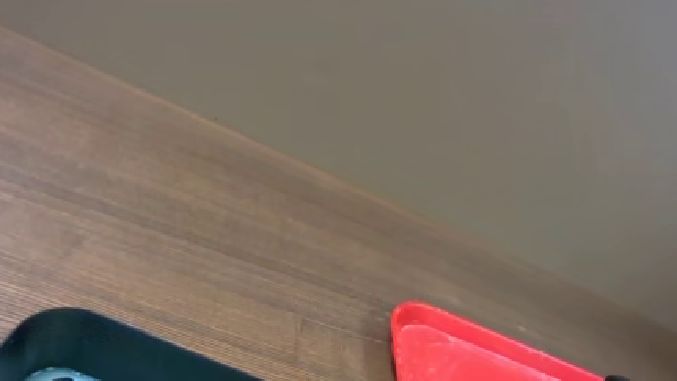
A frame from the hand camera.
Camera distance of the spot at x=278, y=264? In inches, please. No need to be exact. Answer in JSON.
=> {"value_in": 17}
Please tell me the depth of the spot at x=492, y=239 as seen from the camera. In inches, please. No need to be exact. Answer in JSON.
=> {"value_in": 27}
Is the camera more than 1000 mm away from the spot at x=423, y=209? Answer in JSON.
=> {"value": false}
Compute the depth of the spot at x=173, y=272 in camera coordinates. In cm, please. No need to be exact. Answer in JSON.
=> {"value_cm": 35}
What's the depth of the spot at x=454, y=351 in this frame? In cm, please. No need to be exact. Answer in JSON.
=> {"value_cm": 43}
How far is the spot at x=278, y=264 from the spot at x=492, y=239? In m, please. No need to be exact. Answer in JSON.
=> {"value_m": 0.37}
